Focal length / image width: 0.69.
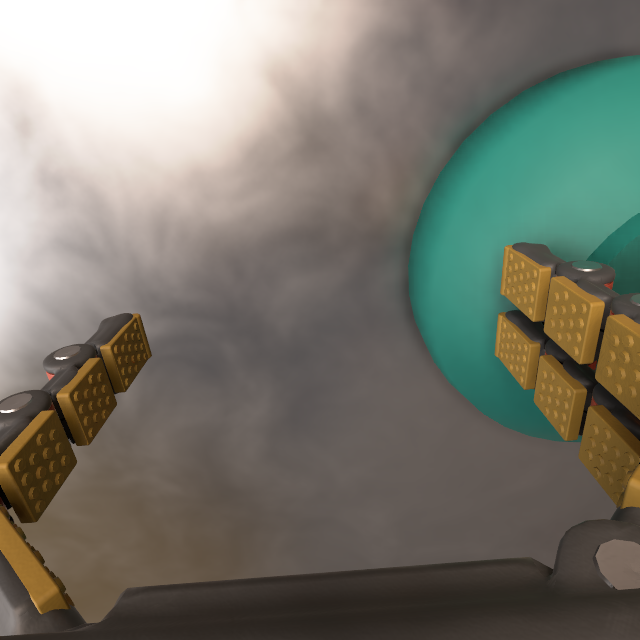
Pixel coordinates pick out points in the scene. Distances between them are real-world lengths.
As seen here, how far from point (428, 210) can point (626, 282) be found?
0.281ft

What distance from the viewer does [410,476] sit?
288 mm

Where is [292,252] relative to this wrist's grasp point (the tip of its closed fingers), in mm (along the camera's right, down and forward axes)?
(-14, -33, 55)

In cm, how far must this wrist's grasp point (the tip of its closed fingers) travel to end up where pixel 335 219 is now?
6.8

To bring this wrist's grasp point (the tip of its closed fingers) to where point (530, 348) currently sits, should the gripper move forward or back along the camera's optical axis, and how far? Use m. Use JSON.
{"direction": "back", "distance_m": 0.023}

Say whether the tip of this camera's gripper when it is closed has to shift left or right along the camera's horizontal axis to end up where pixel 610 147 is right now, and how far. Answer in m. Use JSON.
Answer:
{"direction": "right", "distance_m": 0.100}

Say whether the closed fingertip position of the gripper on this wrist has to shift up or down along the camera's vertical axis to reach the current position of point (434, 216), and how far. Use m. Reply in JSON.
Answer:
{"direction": "up", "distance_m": 0.044}

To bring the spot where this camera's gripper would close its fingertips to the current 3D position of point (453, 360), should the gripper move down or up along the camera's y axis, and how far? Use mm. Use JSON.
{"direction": "down", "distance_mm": 20}

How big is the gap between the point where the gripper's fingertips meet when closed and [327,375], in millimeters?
92

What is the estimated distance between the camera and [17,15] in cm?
18.0

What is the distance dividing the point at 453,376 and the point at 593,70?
13.5 cm

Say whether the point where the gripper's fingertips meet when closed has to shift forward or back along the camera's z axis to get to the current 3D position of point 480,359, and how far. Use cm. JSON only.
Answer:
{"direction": "forward", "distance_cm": 2.6}

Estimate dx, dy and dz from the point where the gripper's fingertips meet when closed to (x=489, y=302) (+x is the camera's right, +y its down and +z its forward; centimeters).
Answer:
(6.8, -0.6, 1.1)

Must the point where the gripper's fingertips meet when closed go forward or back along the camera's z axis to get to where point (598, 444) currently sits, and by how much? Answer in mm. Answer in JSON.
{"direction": "back", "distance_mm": 57}

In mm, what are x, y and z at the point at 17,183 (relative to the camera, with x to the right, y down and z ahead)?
(-140, -63, 207)

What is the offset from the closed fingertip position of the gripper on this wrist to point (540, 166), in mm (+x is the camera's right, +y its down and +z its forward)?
(80, -55, -5)

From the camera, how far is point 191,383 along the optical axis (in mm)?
255

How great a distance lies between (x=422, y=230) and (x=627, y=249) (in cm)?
8.4

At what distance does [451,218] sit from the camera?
0.183 meters

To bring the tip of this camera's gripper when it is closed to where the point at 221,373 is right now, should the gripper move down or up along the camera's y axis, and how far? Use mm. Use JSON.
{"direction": "down", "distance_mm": 31}
